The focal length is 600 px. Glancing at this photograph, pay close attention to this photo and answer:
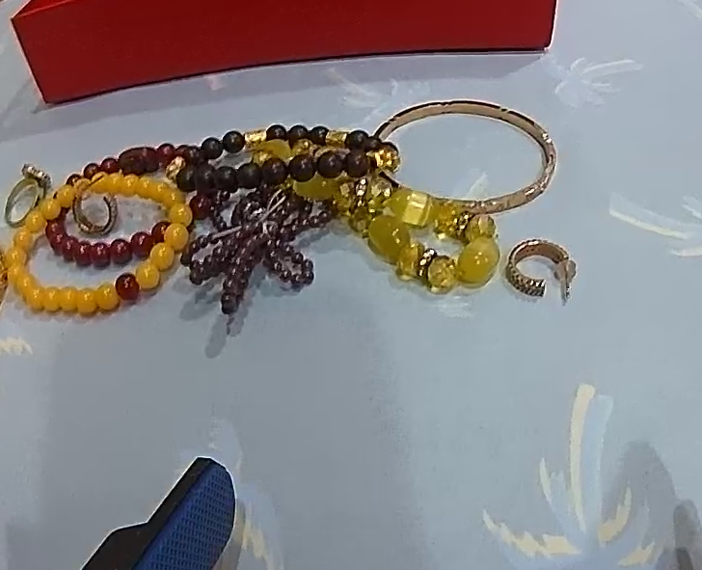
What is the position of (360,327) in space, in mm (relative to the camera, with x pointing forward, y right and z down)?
(157, 2, 11)

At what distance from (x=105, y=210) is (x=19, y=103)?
130mm

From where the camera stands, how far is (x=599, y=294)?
15.2 centimetres

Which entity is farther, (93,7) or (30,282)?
(93,7)

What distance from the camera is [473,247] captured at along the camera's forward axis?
16.0 centimetres

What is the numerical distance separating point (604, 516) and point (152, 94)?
0.784 ft

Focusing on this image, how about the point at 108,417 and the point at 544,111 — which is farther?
the point at 544,111

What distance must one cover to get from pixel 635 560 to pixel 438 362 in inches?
2.67

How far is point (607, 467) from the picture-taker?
122mm

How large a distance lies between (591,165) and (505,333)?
7.4 cm

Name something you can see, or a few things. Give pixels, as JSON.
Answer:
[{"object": "small hoop earring", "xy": [538, 268]}, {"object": "thin gold bangle", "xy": [473, 157]}, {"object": "yellow bead bracelet", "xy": [97, 244]}]

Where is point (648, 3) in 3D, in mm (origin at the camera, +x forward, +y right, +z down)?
(261, 149, -152)

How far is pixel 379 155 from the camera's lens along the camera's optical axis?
0.176 m

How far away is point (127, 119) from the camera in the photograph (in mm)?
239

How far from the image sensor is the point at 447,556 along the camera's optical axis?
0.383 ft

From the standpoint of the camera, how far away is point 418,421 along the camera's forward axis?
0.138m

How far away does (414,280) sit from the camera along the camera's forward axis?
165 millimetres

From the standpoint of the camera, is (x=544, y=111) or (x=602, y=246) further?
(x=544, y=111)
